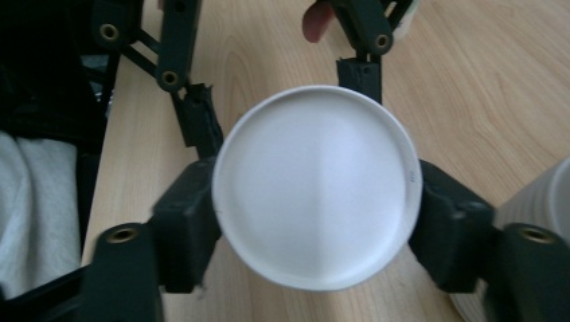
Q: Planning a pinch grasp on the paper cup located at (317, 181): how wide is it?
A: That'd be about 5.6 cm.
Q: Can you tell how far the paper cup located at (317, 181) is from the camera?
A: Close to 8.0 cm.
